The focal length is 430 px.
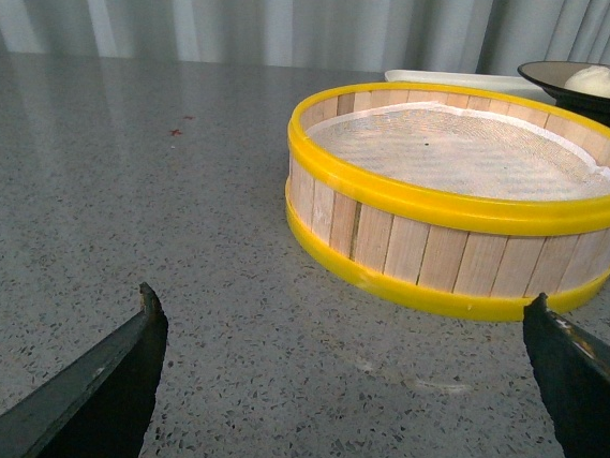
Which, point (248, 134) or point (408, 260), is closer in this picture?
point (408, 260)

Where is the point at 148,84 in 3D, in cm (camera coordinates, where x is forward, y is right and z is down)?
(60.5, -22.3, -20.6)

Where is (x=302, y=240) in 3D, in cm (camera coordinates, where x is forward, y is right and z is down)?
(26.2, -0.1, 0.7)

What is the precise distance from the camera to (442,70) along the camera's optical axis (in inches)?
28.54

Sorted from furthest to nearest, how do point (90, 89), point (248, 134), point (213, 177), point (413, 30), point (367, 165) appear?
point (413, 30), point (90, 89), point (248, 134), point (213, 177), point (367, 165)

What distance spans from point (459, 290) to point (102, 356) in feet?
0.576

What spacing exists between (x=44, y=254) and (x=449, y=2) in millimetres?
679

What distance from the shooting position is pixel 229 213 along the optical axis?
298mm

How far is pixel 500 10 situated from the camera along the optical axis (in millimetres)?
694

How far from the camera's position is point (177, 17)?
0.703 meters

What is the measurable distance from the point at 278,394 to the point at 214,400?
25mm

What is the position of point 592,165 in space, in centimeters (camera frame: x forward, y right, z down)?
(29.5, 19.9, -4.4)

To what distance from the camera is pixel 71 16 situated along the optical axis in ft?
2.387

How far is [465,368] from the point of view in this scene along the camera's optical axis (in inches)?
7.52

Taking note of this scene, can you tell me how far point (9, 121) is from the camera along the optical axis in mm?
441

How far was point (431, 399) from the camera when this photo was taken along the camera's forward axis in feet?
0.576

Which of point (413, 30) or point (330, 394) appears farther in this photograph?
point (413, 30)

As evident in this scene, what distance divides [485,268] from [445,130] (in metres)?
0.203

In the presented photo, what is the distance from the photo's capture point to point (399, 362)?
19.2 centimetres

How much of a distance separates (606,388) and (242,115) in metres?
0.461

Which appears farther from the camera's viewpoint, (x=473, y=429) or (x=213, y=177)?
(x=213, y=177)

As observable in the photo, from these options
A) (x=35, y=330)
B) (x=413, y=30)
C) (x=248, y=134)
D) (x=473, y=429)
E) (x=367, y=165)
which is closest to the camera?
(x=473, y=429)

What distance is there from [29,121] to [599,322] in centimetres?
52.1
